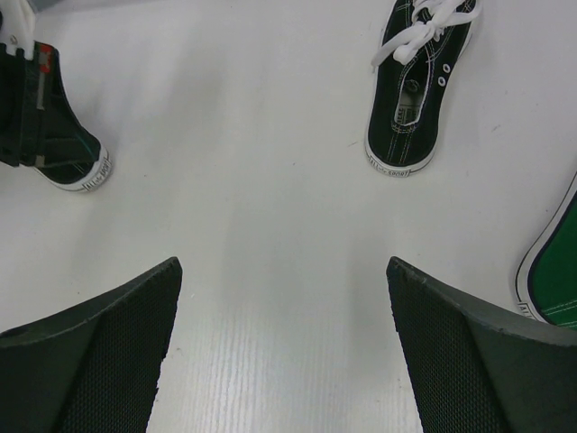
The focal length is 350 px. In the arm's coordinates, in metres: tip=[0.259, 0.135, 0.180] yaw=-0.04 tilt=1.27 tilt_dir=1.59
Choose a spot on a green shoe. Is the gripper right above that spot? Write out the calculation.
Green shoe: at (545, 284)
Going straight down, the gripper lands at: (324, 316)
Error right in the picture: about 0.159 m
Error up in the picture: about 0.011 m
Picture right, in the arm's axes = (cos(yaw), sin(yaw)) = (cos(-0.04), sin(-0.04)) = (0.999, -0.040)
Picture up, in the arm's axes = (-sin(yaw), cos(yaw)) = (0.040, 0.999)
Move = error right * picture right + error up * picture up = 0.159 * (0.999, -0.040) + 0.011 * (0.040, 0.999) = (0.159, 0.005) m
Goal = tip + move = (0.259, 0.135) + (0.159, 0.005) = (0.418, 0.140) m
Length of the move = sqrt(0.159^2 + 0.005^2) = 0.159 m
Lined up (within 0.02 m)? 0.159 >= 0.02, so no
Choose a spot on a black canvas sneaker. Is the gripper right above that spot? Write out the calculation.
Black canvas sneaker: at (427, 32)
Going straight down, the gripper lands at: (324, 316)
Error right in the picture: about 0.103 m
Error up in the picture: about 0.204 m
Picture right, in the arm's axes = (cos(yaw), sin(yaw)) = (cos(-0.04), sin(-0.04)) = (0.999, -0.040)
Picture up, in the arm's axes = (-sin(yaw), cos(yaw)) = (0.040, 0.999)
Move = error right * picture right + error up * picture up = 0.103 * (0.999, -0.040) + 0.204 * (0.040, 0.999) = (0.111, 0.200) m
Goal = tip + move = (0.259, 0.135) + (0.111, 0.200) = (0.370, 0.335) m
Length of the move = sqrt(0.111^2 + 0.200^2) = 0.229 m
Lined up (within 0.02 m)? 0.229 >= 0.02, so no
